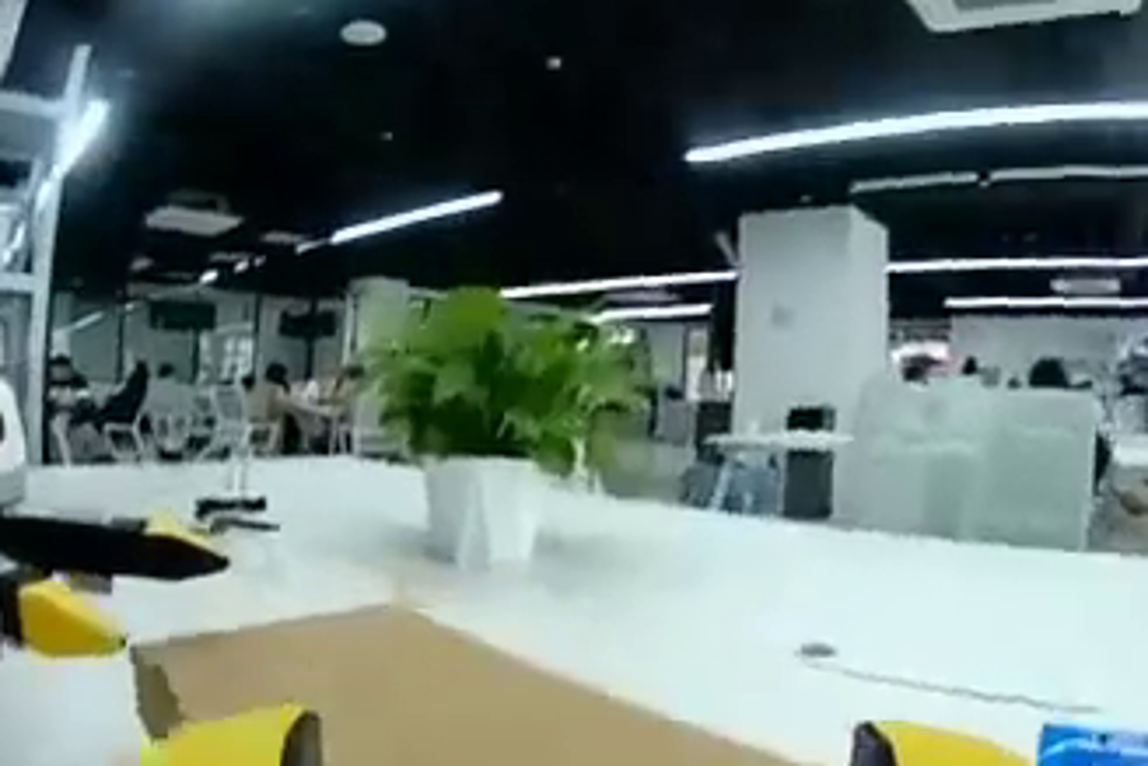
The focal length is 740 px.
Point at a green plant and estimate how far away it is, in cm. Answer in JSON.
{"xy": [491, 376], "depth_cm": 84.7}
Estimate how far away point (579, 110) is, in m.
3.879
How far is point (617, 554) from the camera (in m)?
0.947
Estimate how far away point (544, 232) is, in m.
5.573
